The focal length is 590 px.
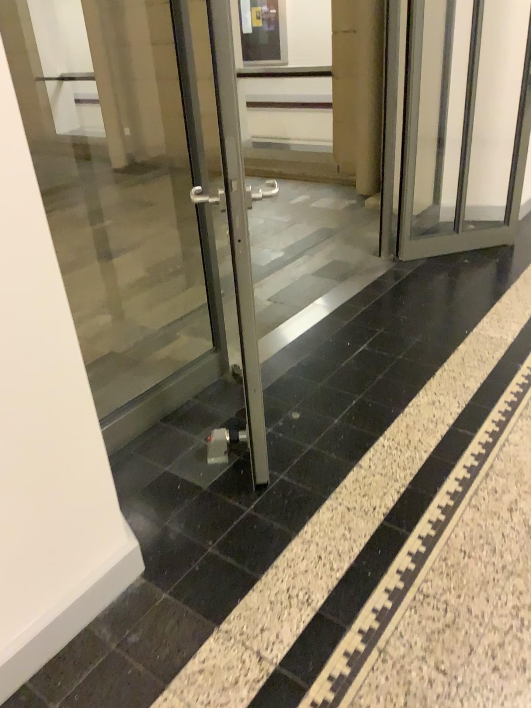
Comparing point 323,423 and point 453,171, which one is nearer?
point 323,423

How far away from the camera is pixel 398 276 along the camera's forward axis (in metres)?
3.74

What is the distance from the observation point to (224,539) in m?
1.93

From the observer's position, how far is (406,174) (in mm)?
3619

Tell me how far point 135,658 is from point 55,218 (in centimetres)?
135

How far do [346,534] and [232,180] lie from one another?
1.17 meters

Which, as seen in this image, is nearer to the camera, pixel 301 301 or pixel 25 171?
pixel 25 171

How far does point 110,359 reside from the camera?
9.94 feet

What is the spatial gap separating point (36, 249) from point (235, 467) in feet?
4.04

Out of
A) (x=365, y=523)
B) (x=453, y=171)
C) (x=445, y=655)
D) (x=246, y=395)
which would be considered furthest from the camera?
(x=453, y=171)

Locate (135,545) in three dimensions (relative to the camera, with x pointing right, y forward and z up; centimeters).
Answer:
(-41, 187, -63)

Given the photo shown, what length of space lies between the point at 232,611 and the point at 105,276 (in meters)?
1.23

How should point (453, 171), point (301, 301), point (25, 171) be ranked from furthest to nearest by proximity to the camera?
point (453, 171), point (301, 301), point (25, 171)

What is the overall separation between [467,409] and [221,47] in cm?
172

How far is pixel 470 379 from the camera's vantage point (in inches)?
105

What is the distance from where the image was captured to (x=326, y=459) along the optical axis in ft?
7.41

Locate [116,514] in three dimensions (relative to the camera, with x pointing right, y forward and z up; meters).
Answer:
(-0.43, 1.72, -0.49)

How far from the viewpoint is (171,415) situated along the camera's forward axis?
2.59 metres

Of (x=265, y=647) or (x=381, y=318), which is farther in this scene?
(x=381, y=318)

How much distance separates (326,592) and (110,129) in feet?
5.38

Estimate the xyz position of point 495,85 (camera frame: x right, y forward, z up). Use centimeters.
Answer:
(159, 404, 179)

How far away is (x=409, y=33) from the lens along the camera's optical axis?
328 cm

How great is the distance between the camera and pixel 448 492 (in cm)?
206
